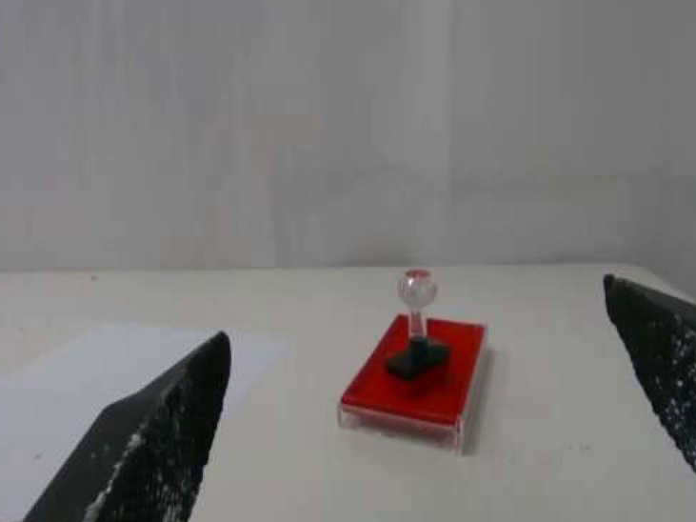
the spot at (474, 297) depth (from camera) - 0.529 meters
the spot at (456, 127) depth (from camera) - 0.565 meters
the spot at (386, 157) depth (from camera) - 0.590 meters
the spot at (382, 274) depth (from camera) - 0.607 meters
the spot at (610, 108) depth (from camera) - 0.531 meters
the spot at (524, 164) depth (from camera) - 0.565 meters
